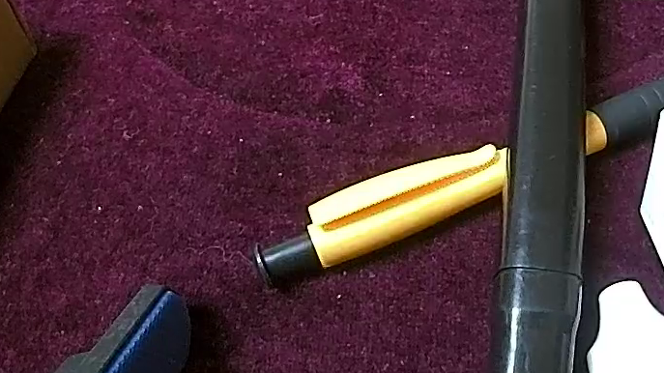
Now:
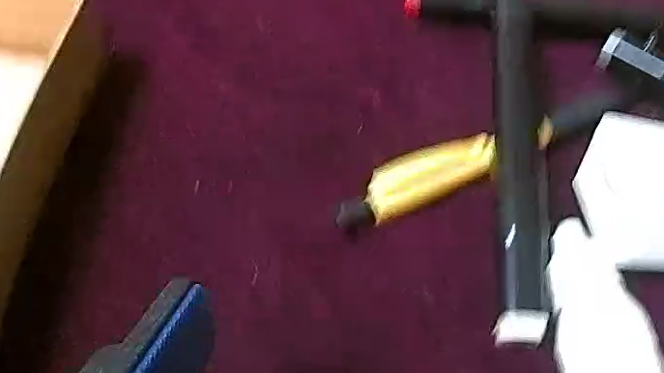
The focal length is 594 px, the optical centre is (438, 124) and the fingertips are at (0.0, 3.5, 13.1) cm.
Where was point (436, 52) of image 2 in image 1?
[448, 16]
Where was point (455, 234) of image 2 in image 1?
[441, 293]
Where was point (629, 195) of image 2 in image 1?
out of view
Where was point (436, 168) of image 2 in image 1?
[419, 187]
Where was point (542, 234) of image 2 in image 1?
[572, 304]
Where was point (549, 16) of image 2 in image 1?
out of view
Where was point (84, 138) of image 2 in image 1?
out of view
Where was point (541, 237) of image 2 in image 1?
[571, 309]
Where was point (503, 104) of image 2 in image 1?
[527, 89]
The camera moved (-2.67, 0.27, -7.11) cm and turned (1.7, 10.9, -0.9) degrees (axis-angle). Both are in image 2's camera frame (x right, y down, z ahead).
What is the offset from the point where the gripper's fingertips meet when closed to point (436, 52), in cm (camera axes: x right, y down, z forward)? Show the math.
In image 1: (448, 16)
Lens distortion: small
Without the rotation = (448, 16) rotated by (-1.7, -10.9, 0.9) degrees = (336, 32)
Shift in x = 336 − 436 = -100 px
Pixels from centre = 336 − 438 = -102 px
Depth = (focal length × move right − pixels from centre × move ahead) / shift = (594 × (-2.67) − (-102) × (-7.11)) / (-100) = (-1585.98 − 725.22) / (-100) = -2311.2 / (-100) = 23.1 cm
Right of the camera = (x − centre x) × depth / focal length = (436 − 438) × 23.1 / 594 = -0.1 cm
Down from the camera = (y − centre y) × depth / focal length = (52 − 124) × 23.1 / 594 = -2.8 cm
From the fingertips = (right, down, depth) − fingertips = (-0.1, -2.8, 23.1) − (0.0, 3.5, 13.1) = (-0.1, -6.3, 10.0) cm
Between the fingers? no
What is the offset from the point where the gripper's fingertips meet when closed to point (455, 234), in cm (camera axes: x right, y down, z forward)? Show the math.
In image 1: (441, 293)
Lens distortion: small
Without the rotation = (441, 293) rotated by (-1.7, -10.9, 0.9) degrees = (323, 315)
Shift in x = 323 − 455 = -132 px
Pixels from centre = 323 − 438 = -115 px
Depth = (focal length × move right − pixels from centre × move ahead) / shift = (594 × (-2.67) − (-115) × (-7.11)) / (-132) = (-1585.98 − 817.65) / (-132) = -2403.63 / (-132) = 18.2 cm
Right of the camera = (x − centre x) × depth / focal length = (455 − 438) × 18.2 / 594 = 0.5 cm
Down from the camera = (y − centre y) × depth / focal length = (234 − 124) × 18.2 / 594 = 3.4 cm
From the fingertips = (right, down, depth) − fingertips = (0.5, 3.4, 18.2) − (0.0, 3.5, 13.1) = (0.5, -0.1, 5.1) cm
Between the fingers? no
